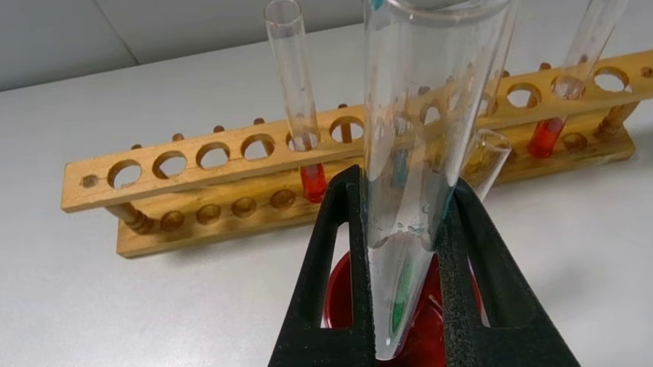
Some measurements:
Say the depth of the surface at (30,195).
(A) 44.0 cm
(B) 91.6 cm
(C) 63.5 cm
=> (A) 44.0 cm
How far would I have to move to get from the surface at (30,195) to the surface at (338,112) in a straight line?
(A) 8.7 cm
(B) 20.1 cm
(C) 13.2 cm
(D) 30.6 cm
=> (D) 30.6 cm
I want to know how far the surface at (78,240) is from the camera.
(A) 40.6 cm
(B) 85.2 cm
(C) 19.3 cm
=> (A) 40.6 cm
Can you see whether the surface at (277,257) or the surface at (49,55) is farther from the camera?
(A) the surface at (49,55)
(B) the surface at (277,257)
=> (A) the surface at (49,55)
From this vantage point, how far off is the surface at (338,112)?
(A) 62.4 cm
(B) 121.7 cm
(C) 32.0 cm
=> (C) 32.0 cm
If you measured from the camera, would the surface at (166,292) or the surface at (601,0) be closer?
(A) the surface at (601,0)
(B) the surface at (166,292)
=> (A) the surface at (601,0)
